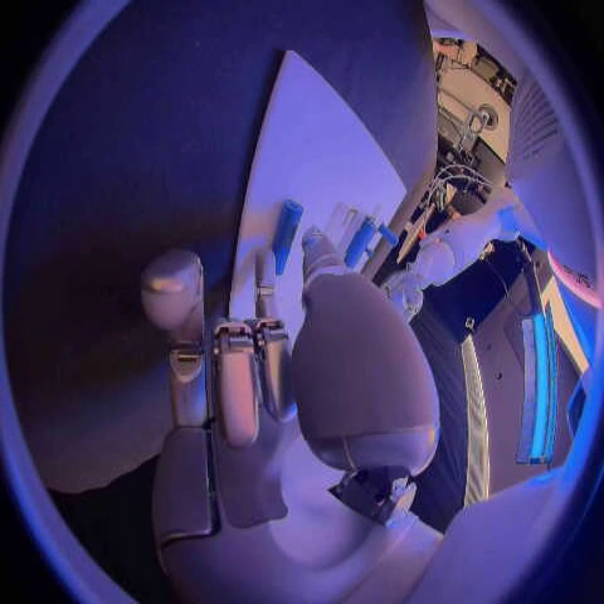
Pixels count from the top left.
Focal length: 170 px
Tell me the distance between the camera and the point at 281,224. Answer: I'd say 118 mm.
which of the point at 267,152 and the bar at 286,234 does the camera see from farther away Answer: The bar at 286,234 is the more distant one.
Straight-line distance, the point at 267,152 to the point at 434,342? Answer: My estimate is 2416 mm.
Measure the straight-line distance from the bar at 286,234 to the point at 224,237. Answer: Somewhere around 43 mm.
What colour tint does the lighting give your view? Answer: A bluish-purple tint.
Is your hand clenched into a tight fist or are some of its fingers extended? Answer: Some of its fingers are extended, so it isn't a tight fist.
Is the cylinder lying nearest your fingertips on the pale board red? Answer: No, it's blue.
